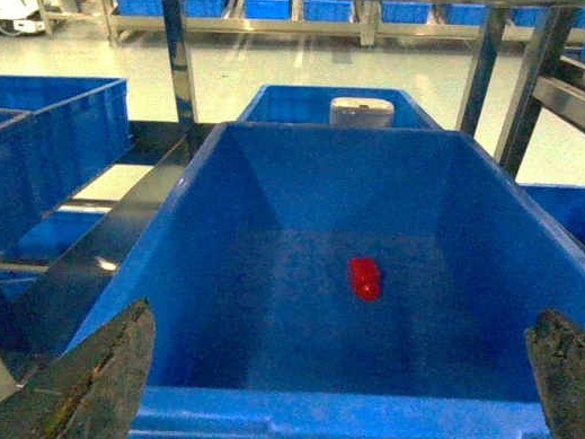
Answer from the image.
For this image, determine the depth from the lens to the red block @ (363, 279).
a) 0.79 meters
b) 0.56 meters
b) 0.56 meters
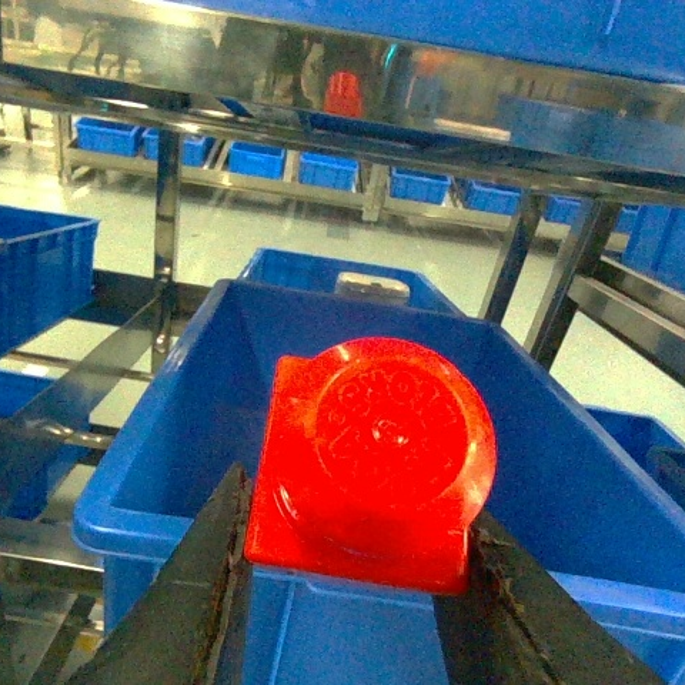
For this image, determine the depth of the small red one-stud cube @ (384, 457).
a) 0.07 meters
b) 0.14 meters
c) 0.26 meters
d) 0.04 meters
a) 0.07 meters
